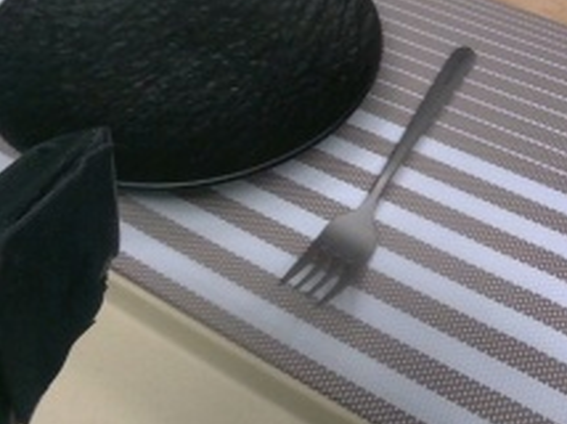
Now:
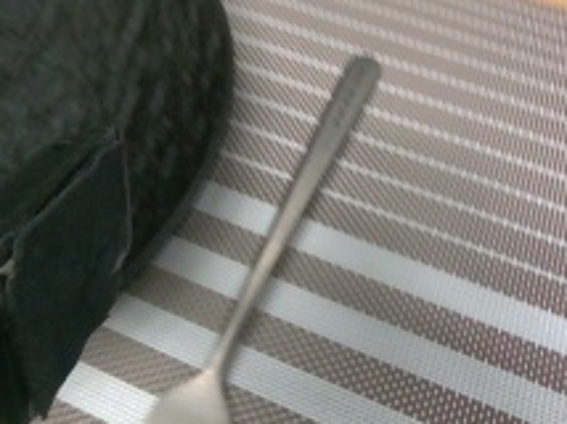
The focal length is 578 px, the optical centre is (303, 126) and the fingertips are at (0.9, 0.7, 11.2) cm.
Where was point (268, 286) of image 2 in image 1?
[399, 170]
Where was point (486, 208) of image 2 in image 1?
[549, 143]
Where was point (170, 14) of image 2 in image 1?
[337, 4]
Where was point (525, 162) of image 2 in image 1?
out of view
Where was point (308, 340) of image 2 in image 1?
[426, 202]
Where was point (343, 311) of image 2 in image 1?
[451, 190]
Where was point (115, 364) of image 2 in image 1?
[299, 201]
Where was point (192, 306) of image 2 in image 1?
[349, 175]
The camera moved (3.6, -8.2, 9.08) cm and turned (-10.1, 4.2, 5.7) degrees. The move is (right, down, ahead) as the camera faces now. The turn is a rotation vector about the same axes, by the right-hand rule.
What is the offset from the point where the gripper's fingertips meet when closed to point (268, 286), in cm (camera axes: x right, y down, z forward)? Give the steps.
Same point in image 1: (399, 170)
Lens distortion: small
Without the rotation = (399, 170) rotated by (10.1, -4.2, -5.7) degrees = (355, 60)
Shift in y = 60 - 286 = -226 px
Pixels from centre = 60 - 126 = -66 px
Depth = (focal length * move down - pixels from centre * move ahead) / shift = (578 * (-8.2) - (-66) * 9.08) / (-226) = (-4739.6 - (-599.28)) / (-226) = -4140.32 / (-226) = 18.3 cm
Right of the camera = (x - centre x) * depth / focal length = (268 - 303) * 18.3 / 578 = -1.1 cm
Down from the camera = (y - centre y) * depth / focal length = (286 - 126) * 18.3 / 578 = 5.1 cm
Offset = (right, down, depth) - fingertips = (-1.1, 5.1, 18.3) - (0.9, 0.7, 11.2) = (-2.0, 4.4, 7.1) cm
Between the fingers? no
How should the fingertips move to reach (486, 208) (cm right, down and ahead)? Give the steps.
Same point in image 1: (549, 143)
Lens distortion: small
Without the rotation = (549, 143) rotated by (10.1, -4.2, -5.7) degrees = (499, 19)
Shift in y = 19 - 208 = -189 px
Pixels from centre = 19 - 126 = -107 px
Depth = (focal length * move down - pixels from centre * move ahead) / shift = (578 * (-8.2) - (-107) * 9.08) / (-189) = (-4739.6 - (-971.56)) / (-189) = -3768.04 / (-189) = 19.9 cm
Right of the camera = (x - centre x) * depth / focal length = (486 - 303) * 19.9 / 578 = 6.3 cm
Down from the camera = (y - centre y) * depth / focal length = (208 - 126) * 19.9 / 578 = 2.8 cm
Offset = (right, down, depth) - fingertips = (6.3, 2.8, 19.9) - (0.9, 0.7, 11.2) = (5.4, 2.1, 8.7) cm
Between the fingers? no
